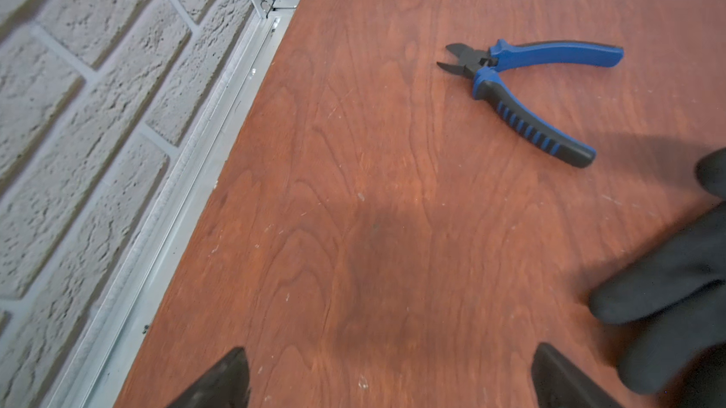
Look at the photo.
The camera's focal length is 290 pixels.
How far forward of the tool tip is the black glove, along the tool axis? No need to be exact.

6 centimeters

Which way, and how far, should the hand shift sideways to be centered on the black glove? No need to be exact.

18 centimeters to the right

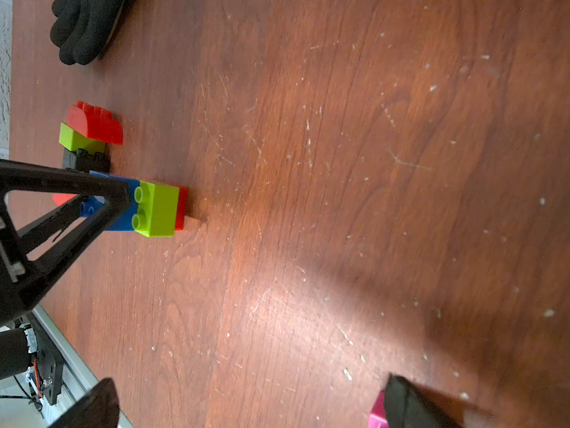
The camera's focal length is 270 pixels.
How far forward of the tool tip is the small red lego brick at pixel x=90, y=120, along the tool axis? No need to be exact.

19 centimeters

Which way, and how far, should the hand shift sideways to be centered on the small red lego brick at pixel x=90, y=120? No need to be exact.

15 centimeters to the left

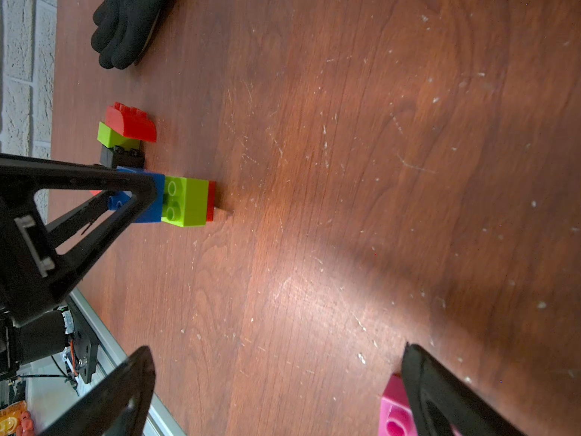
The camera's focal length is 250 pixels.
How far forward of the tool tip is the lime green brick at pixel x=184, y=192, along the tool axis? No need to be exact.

10 centimeters

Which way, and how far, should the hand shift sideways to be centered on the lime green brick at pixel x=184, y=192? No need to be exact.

7 centimeters to the left

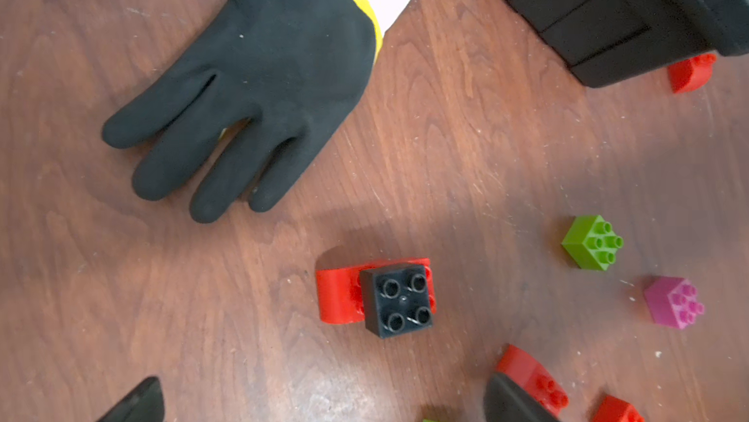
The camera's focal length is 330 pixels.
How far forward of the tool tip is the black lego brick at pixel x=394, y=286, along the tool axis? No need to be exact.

7 centimeters

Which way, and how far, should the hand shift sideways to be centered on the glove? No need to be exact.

3 centimeters to the left

